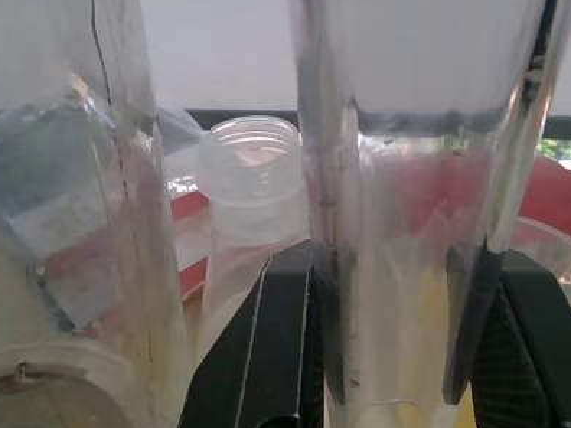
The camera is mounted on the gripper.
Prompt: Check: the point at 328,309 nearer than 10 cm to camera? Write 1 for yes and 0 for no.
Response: 1

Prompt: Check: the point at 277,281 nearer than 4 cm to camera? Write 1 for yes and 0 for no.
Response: 0

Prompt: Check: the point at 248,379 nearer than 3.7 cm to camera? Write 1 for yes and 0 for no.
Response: 0

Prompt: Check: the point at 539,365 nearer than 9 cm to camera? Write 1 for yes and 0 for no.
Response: 1

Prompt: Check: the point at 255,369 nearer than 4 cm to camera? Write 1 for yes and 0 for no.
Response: 0

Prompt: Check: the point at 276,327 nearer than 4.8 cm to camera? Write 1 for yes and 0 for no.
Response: 0

